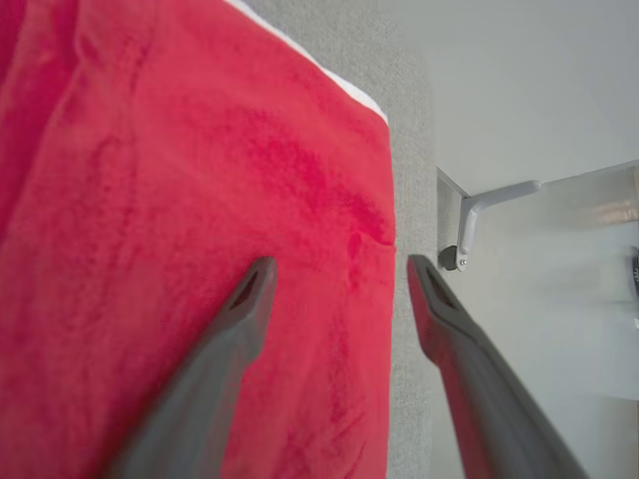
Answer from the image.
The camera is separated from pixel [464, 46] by 0.56 metres.
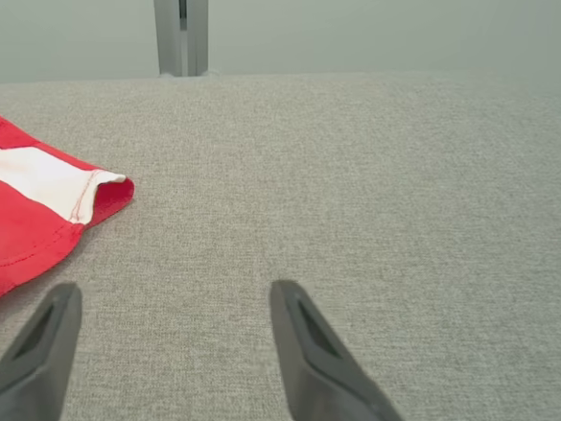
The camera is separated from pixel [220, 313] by 0.22 metres.
